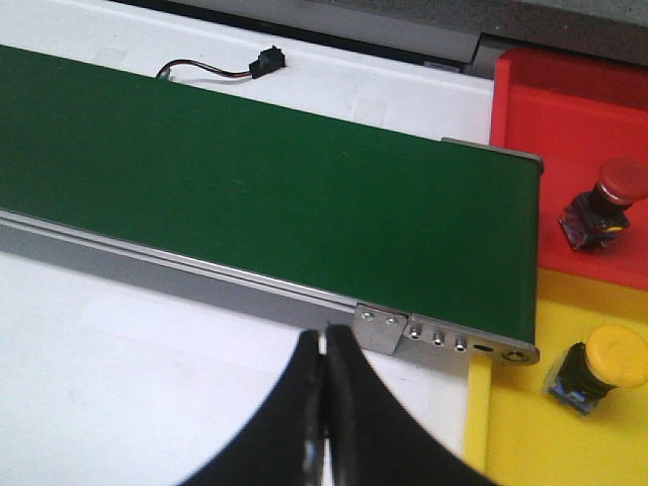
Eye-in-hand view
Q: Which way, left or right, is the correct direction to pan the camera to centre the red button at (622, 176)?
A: right
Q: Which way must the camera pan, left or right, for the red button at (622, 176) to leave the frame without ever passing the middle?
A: left
